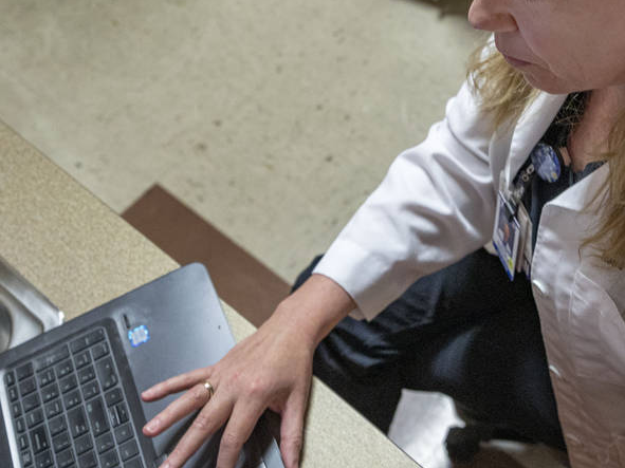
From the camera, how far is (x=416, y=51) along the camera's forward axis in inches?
80.8

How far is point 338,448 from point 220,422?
111mm

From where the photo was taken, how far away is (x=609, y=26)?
0.62 meters

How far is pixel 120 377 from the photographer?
82cm

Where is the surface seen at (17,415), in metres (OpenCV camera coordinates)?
(-0.28, 0.17, 0.82)

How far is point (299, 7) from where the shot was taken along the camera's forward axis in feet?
7.16

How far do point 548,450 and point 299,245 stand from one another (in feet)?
2.16

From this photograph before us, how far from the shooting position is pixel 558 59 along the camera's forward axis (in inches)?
26.2

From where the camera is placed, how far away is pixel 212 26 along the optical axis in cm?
220

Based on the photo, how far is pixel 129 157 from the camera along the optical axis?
2.01 meters

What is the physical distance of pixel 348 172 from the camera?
190 cm

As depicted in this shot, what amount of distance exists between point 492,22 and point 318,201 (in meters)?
1.19

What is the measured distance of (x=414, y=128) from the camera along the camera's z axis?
1.92 m

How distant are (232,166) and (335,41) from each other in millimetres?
439

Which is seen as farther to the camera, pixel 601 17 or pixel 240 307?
pixel 240 307

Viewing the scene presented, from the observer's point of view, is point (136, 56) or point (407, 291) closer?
point (407, 291)

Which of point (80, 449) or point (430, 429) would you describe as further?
point (430, 429)

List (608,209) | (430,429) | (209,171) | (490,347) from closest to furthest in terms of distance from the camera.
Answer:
1. (608,209)
2. (490,347)
3. (430,429)
4. (209,171)

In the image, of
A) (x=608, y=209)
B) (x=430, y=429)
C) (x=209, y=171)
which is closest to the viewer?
(x=608, y=209)

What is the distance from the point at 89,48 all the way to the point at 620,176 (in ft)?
5.93

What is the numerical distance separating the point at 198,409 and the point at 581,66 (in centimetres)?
46

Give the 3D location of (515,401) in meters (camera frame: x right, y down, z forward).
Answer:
(0.26, 0.21, 1.08)

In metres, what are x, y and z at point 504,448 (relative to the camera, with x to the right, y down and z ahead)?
(0.33, 0.36, 1.46)
